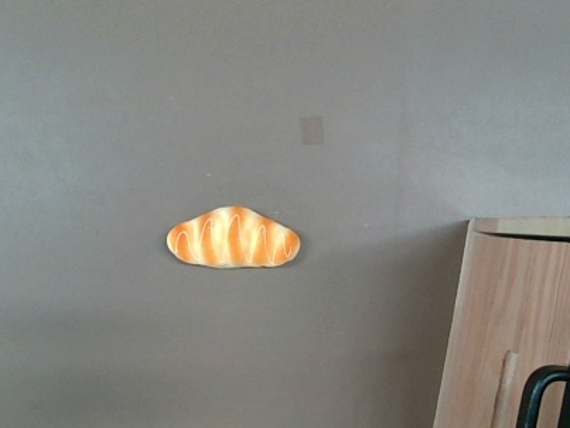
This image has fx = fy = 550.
Question: From the camera, how far is the surface at (327, 408), in centimetres? Tell me briefly.
Answer: Around 58.1 cm.

Question: How far off is the small striped bread roll @ (234, 239) from whoever took this picture, in centimetres? Answer in a sentence.
Answer: It's about 55.0 cm away.

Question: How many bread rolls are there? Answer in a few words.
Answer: Just one.

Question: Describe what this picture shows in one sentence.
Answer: A golden-orange striped bread roll with white squiggles lies on a plain grey surface, with part of a wood-grained object and a curved black piece at the lower right.

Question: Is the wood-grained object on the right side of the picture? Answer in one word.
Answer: Yes

